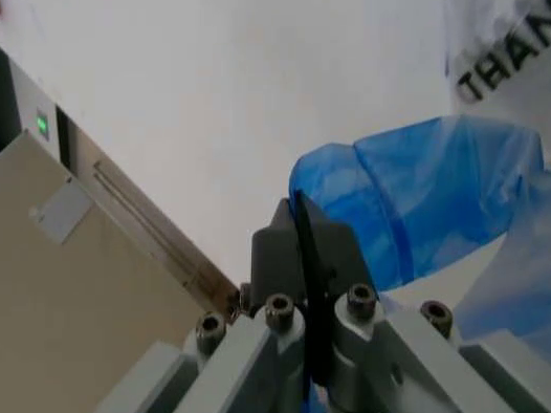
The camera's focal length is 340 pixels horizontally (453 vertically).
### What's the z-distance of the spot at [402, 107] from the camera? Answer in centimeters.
46.5 cm

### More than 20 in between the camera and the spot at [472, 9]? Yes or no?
No

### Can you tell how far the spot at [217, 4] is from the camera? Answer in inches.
20.0 in

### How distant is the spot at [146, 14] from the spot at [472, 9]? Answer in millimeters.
488 mm

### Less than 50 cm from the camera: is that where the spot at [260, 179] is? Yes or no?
No

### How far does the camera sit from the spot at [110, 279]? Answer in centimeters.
190.7 cm

